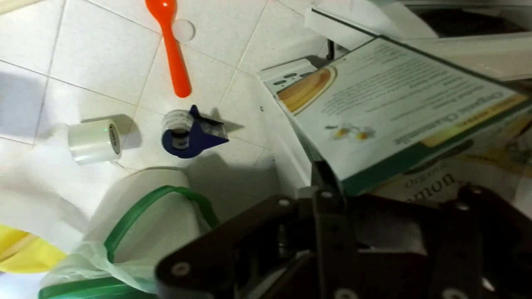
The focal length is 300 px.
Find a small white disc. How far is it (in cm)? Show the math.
Location: (185, 30)
Endpoints: (184, 19), (184, 42)
Apparent span = 42 - 19 = 23 px
Real span ~ 2.9 cm
Distance = focal length * real span / apparent span = 300 * 2.9 / 23 = 37.8 cm
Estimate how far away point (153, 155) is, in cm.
48.7
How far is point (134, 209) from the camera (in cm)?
35.7
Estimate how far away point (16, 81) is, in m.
0.382
